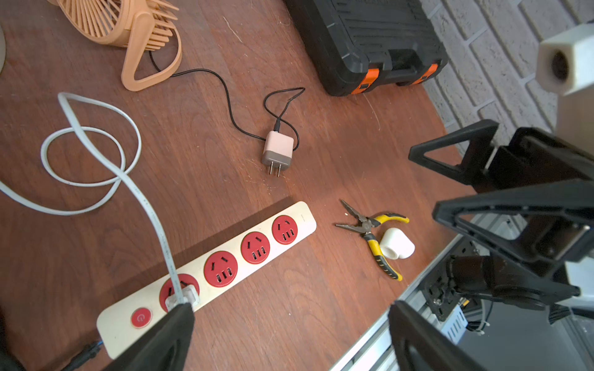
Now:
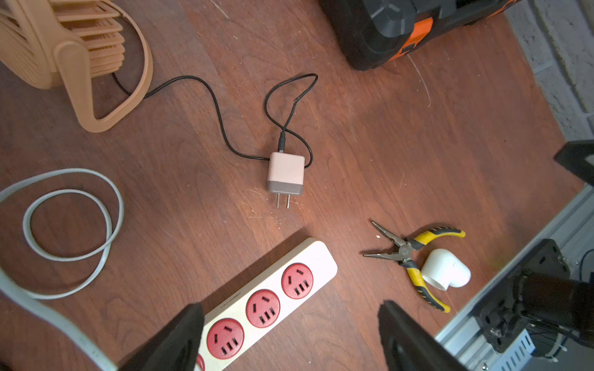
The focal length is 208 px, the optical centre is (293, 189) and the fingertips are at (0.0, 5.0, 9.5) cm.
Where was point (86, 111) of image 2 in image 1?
[130, 70]
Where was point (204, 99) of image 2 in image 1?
[218, 88]
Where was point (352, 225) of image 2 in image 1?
[327, 202]
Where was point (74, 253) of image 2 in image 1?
[84, 181]
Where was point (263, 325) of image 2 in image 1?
[254, 262]
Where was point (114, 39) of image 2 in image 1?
[169, 24]
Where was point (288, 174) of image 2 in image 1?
[281, 149]
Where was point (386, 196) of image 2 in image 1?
[351, 185]
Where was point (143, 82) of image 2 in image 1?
[173, 64]
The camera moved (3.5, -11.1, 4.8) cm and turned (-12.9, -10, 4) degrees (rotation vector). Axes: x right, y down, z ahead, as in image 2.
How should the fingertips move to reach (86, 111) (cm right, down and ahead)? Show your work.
Same point in image 1: (130, 70)
Lens distortion: small
Corrected for the turn = (130, 70) rotated by (12.9, 10, -4) degrees = (153, 30)
Parallax in y = 30 - 111 = -81 px
Pixels from centre = 30 - 189 = -159 px
Depth = (focal length * move down - pixels from centre * move ahead) / parallax = (208 * (-11.1) - (-159) * 4.8) / (-81) = (-2308.8 - (-763.2)) / (-81) = -1545.6 / (-81) = 19.1 cm
Right of the camera ≈ -19.0 cm
Down from the camera ≈ -6.8 cm
From the fingertips = (right, down, depth) - fingertips = (-19.0, -6.8, 19.1) - (0.0, 5.0, 9.5) = (-19.0, -11.8, 9.6) cm
Between the fingers? no
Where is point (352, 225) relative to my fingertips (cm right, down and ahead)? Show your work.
Same point in image 1: (327, 202)
Lens distortion: small
Corrected for the turn = (327, 202) rotated by (12.9, 10, -4) degrees = (366, 150)
Parallax in y = 150 - 225 = -75 px
Pixels from centre = 150 - 189 = -39 px
Depth = (focal length * move down - pixels from centre * move ahead) / parallax = (208 * (-11.1) - (-39) * 4.8) / (-75) = (-2308.8 - (-187.2)) / (-75) = -2121.6 / (-75) = 28.3 cm
Right of the camera ≈ 8.1 cm
Down from the camera ≈ 4.5 cm
From the fingertips = (right, down, depth) - fingertips = (8.1, 4.5, 28.3) - (0.0, 5.0, 9.5) = (8.1, -0.5, 18.8) cm
Between the fingers? no
